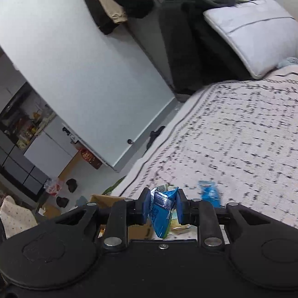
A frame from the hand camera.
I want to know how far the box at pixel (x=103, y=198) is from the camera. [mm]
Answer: 380
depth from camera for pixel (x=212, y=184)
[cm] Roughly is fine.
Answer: 29
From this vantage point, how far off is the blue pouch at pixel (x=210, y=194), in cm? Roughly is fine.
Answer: 27
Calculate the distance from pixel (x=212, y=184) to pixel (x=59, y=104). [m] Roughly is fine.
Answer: 1.26
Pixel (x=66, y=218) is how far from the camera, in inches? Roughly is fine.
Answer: 3
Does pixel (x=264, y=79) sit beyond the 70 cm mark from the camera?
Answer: Nope
